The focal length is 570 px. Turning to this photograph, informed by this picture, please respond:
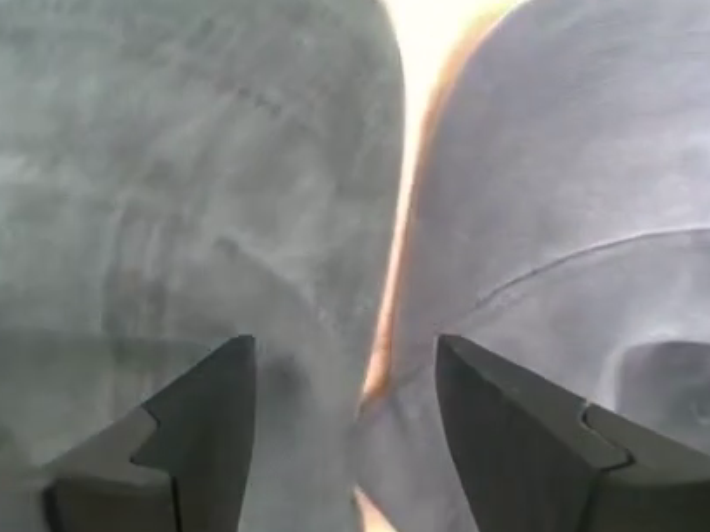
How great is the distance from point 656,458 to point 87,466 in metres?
0.062

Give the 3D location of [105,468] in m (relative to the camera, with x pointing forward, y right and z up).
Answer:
(0.056, -0.026, -0.021)

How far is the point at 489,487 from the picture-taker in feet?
0.285

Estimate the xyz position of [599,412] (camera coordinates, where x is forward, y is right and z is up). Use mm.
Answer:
(77, 32, -19)

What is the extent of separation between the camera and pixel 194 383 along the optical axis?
0.265 feet

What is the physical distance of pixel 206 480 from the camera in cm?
6.8

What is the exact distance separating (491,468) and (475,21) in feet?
0.543

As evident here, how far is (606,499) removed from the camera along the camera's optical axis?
0.061 metres

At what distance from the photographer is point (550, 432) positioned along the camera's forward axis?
0.070 meters

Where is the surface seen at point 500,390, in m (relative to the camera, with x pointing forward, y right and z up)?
(0.083, 0.020, -0.018)

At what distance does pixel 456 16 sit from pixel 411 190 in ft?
0.204

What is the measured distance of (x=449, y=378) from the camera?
10.1 centimetres

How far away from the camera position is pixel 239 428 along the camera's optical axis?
0.086 m

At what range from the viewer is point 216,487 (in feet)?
0.242

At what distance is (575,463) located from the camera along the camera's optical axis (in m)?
0.065

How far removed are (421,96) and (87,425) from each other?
5.89 inches
